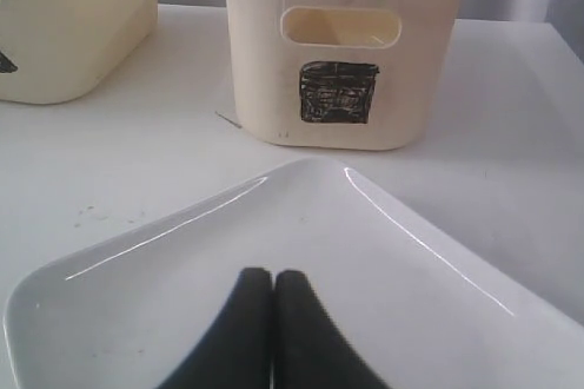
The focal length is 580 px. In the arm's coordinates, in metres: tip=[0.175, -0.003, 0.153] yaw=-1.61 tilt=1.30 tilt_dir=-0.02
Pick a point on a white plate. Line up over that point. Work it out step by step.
White plate: at (131, 294)
Where the gripper would land: below the image
Error right in the image ≈ -0.083 m
Error up in the image ≈ 0.149 m
Image right, in the arm's axes = (cos(yaw), sin(yaw)) = (cos(-1.61), sin(-1.61)) = (-0.039, -0.999)
Image up, in the arm's axes = (-sin(yaw), cos(yaw)) = (0.999, -0.039)
Move = error right × image right + error up × image up = -0.083 × (-0.039, -0.999) + 0.149 × (0.999, -0.039) = (0.152, 0.077) m
Target = tip + move = (0.175, -0.003) + (0.152, 0.077) = (0.327, 0.074) m
Length of the move = √(0.152² + 0.077²) = 0.170 m
Lined up before the move (within 0.02 m)? 0.170 ≥ 0.02, so no
